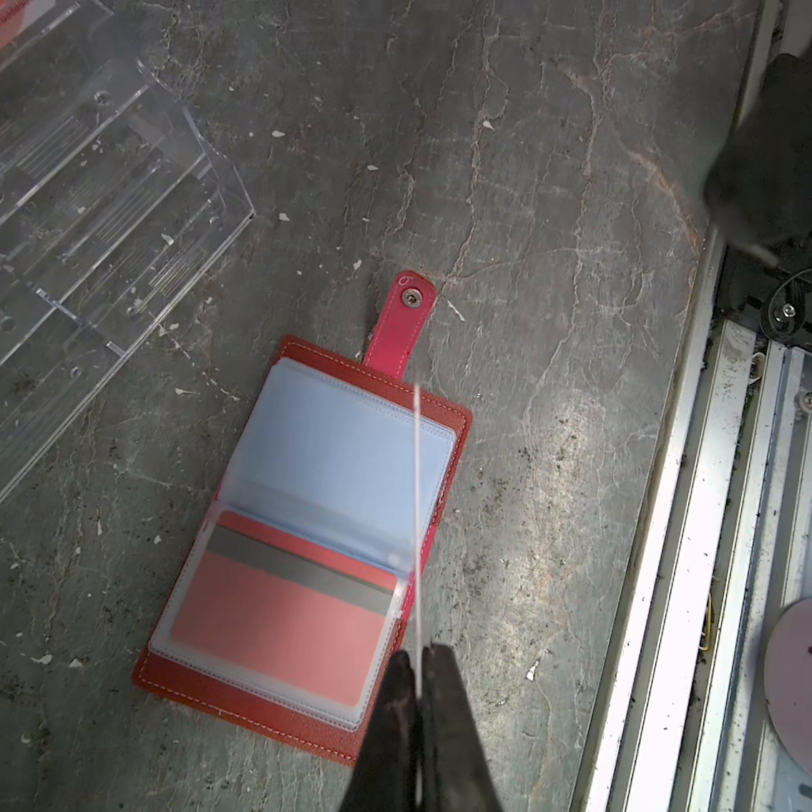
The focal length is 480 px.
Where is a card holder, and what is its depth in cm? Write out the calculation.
Location: (331, 446)
Endpoints: (228, 461), (433, 541)
Span in the image = sqrt((433 - 228)**2 + (541 - 461)**2) = 220 px
True span ~ 10.2 cm
Distance = focal length * true span / span in the image = 480 * 10.2 / 220 = 22.3 cm
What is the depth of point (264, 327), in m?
0.25
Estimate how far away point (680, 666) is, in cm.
24.0
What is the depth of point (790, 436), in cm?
27.5
